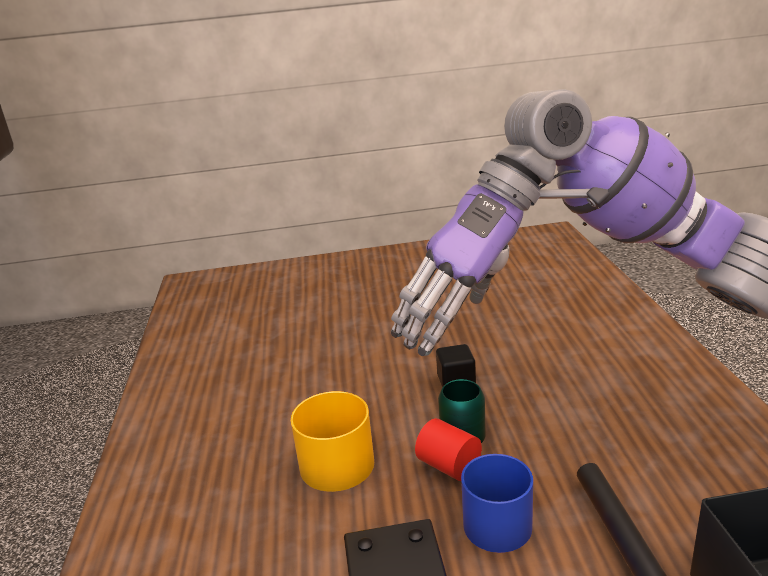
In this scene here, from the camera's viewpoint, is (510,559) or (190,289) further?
(190,289)

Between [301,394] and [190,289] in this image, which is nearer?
[301,394]

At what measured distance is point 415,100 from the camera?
2.723 metres

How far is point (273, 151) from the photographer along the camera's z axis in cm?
273.2

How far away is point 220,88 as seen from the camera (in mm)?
2600

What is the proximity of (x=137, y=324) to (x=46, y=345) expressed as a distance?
350 mm

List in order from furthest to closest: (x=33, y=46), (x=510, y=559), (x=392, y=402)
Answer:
(x=33, y=46) > (x=392, y=402) > (x=510, y=559)

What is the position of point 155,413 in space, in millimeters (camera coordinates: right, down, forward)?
(-337, 185, 1010)

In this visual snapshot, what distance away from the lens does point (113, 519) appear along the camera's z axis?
823 mm

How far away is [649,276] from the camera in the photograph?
2.808 m

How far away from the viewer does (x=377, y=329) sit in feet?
3.854

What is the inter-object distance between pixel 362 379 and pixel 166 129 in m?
1.938

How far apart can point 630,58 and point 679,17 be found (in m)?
0.237

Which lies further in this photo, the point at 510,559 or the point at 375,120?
the point at 375,120

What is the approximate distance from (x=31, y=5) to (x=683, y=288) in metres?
2.624

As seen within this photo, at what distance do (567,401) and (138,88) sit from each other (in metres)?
2.186

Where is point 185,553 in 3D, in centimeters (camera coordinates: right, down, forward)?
(-22.2, 29.7, 76.6)

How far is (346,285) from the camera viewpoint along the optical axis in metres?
1.337

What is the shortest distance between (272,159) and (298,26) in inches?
20.31

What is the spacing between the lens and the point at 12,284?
2821mm

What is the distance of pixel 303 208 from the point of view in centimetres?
285.4

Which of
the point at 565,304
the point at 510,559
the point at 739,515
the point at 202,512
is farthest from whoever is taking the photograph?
the point at 565,304

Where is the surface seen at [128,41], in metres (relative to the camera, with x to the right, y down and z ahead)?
(-0.928, -0.895, 2.485)
